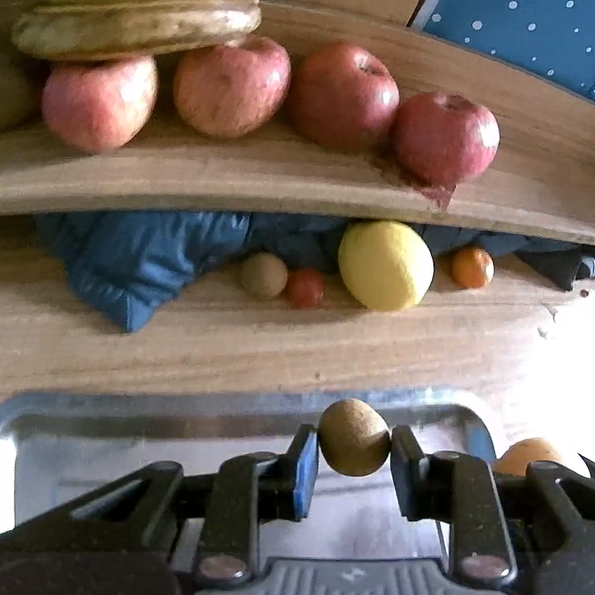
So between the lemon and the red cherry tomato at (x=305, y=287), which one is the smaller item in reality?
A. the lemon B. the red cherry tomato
B. the red cherry tomato
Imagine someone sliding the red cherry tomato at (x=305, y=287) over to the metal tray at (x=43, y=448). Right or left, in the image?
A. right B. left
B. left
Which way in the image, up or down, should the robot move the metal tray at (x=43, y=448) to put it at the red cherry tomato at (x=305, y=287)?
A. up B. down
A. up
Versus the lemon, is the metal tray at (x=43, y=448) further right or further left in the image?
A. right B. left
B. left
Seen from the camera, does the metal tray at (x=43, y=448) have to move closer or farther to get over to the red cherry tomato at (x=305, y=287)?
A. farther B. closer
A. farther
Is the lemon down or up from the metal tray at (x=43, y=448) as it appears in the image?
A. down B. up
B. up
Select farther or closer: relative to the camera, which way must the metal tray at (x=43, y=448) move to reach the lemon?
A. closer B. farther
B. farther
